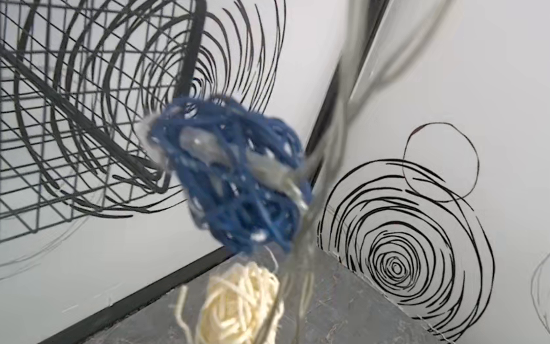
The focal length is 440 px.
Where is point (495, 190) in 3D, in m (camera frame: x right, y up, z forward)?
(0.326, -0.028, 0.626)

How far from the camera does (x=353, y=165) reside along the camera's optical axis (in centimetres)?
75.9

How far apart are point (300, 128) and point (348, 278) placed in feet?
0.793

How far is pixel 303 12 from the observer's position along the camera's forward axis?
1.892ft

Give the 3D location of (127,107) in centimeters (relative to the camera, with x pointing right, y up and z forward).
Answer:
(-13.6, 5.4, 43.6)

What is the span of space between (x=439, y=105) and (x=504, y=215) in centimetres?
17.9

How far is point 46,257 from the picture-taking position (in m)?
0.447

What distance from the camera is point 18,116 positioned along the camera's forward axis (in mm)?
365

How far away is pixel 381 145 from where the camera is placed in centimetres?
72.1

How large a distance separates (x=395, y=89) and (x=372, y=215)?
0.203 metres

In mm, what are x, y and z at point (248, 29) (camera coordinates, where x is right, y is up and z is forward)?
(-27, 146, 514)

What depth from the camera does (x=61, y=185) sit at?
42.5cm

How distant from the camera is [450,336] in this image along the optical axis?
0.709 meters

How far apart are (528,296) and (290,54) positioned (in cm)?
47.9

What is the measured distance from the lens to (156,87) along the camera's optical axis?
1.489ft

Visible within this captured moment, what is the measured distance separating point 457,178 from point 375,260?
204mm

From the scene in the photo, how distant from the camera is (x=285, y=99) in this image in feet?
2.125
